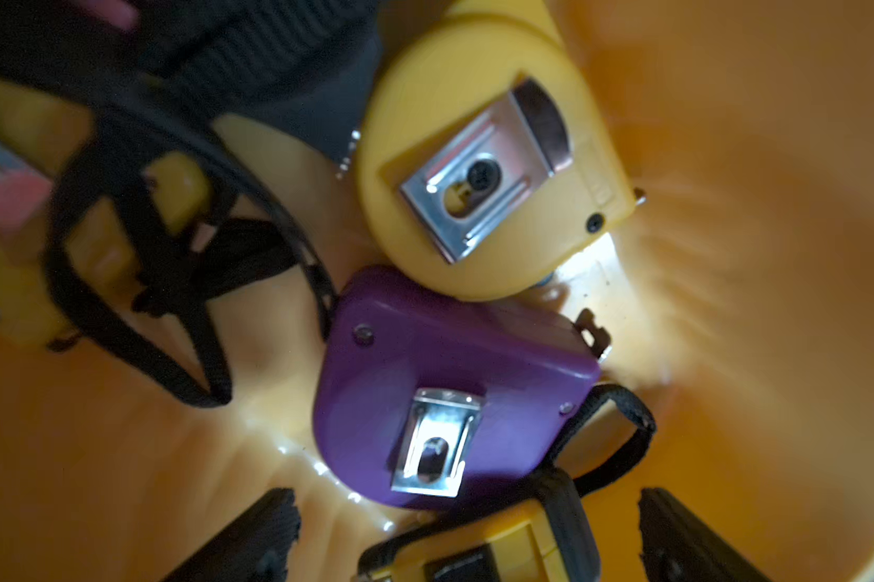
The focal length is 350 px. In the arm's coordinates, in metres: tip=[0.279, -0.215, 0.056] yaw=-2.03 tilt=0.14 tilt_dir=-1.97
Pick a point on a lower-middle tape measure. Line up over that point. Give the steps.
Lower-middle tape measure: pixel (472, 572)
Where the gripper would land: (456, 482)
Gap right in the image ≈ 0.002 m
Gap up in the image ≈ -0.016 m
Image right, in the arm's axes = (cos(yaw), sin(yaw)) = (cos(-2.03), sin(-2.03)) = (-0.443, -0.896)
Image up, in the arm's axes = (-sin(yaw), cos(yaw)) = (0.896, -0.443)
Move = gap right · image right + gap up · image up = 0.002 · (-0.443, -0.896) + (-0.016) · (0.896, -0.443) = (-0.015, 0.005) m
Target = tip + move = (0.279, -0.215) + (-0.015, 0.005) = (0.264, -0.210) m
Length of the move = √((-0.015)² + 0.005²) = 0.016 m
Lined up before moving (within 0.02 m)? 0.016 < 0.02, so yes
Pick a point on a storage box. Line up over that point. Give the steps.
Storage box: pixel (770, 274)
Where the gripper would land: (456, 482)
Gap right in the image ≈ 0.069 m
Gap up in the image ≈ 0.059 m
Image right, in the arm's axes = (cos(yaw), sin(yaw)) = (cos(-2.03), sin(-2.03)) = (-0.443, -0.896)
Image up, in the arm's axes = (-sin(yaw), cos(yaw)) = (0.896, -0.443)
Move = gap right · image right + gap up · image up = 0.069 · (-0.443, -0.896) + 0.059 · (0.896, -0.443) = (0.022, -0.088) m
Target = tip + move = (0.279, -0.215) + (0.022, -0.088) = (0.301, -0.303) m
Length of the move = √(0.022² + (-0.088)²) = 0.091 m
Lined up before moving (within 0.02 m)? 0.091 ≥ 0.02, so no
